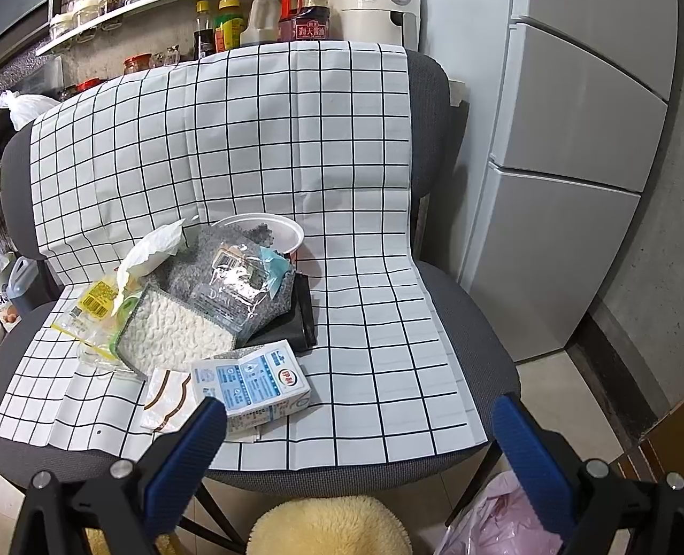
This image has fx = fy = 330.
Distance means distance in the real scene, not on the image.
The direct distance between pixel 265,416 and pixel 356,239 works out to 34 centimetres.
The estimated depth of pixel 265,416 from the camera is 28 centimetres.
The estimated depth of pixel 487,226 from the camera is 56 centimetres.
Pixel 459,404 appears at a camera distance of 31 centimetres.
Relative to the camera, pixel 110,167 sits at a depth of 40 centimetres.
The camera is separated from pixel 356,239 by 54 centimetres.
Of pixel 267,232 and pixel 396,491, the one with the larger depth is pixel 396,491.
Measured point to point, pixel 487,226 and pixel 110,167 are 64 centimetres apart.
